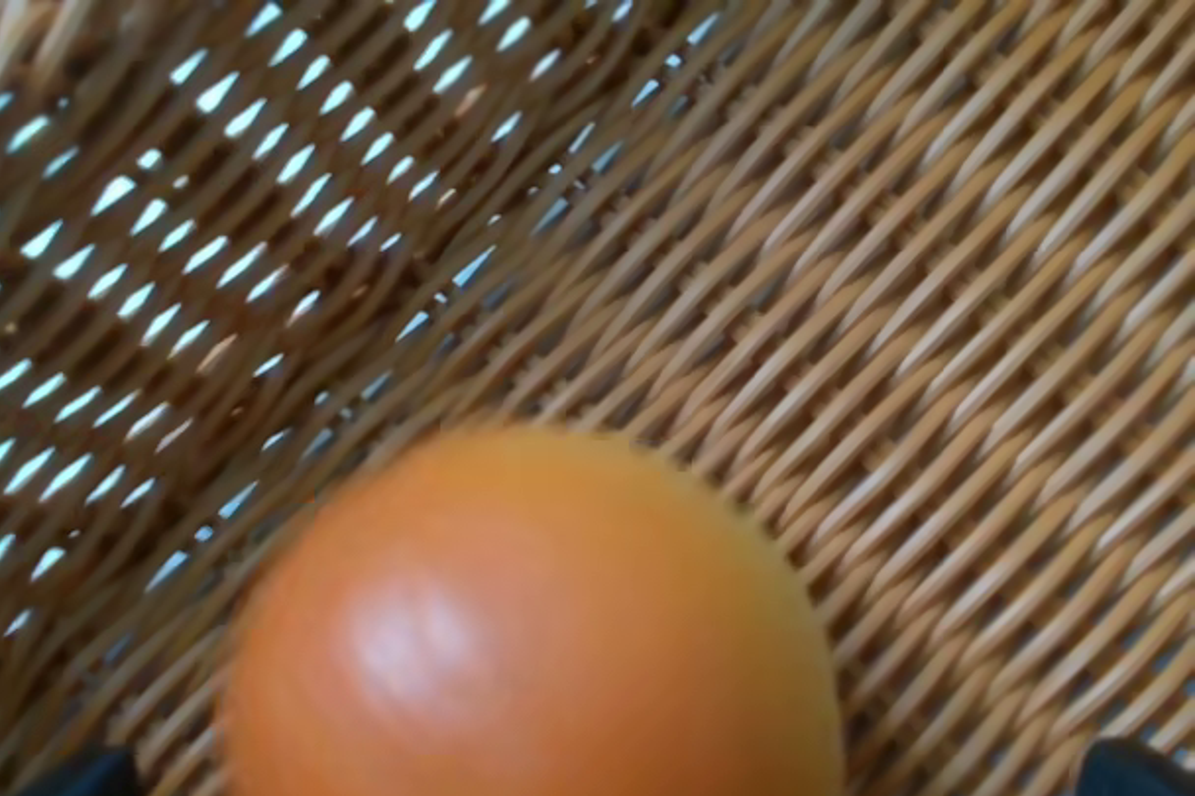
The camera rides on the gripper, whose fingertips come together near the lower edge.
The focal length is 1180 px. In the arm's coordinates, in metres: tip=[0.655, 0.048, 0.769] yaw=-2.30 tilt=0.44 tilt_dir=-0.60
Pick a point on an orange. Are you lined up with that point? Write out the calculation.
Orange: pixel (525, 688)
Where the gripper would land: (608, 784)
Error right in the picture ≈ -0.008 m
Error up in the picture ≈ 0.010 m
Picture right, in the arm's axes = (cos(yaw), sin(yaw)) = (cos(-2.30), sin(-2.30)) = (-0.666, -0.746)
Picture up, in the arm's axes = (-sin(yaw), cos(yaw)) = (0.746, -0.666)
Move = error right · picture right + error up · picture up = -0.008 · (-0.666, -0.746) + 0.010 · (0.746, -0.666) = (0.013, -0.001) m
New position = tip + move = (0.655, 0.048) + (0.013, -0.001) = (0.668, 0.047) m
Length of the move = √(0.013² + (-0.001)²) = 0.013 m
Lined up (within 0.02 m)? 0.013 < 0.02, so yes
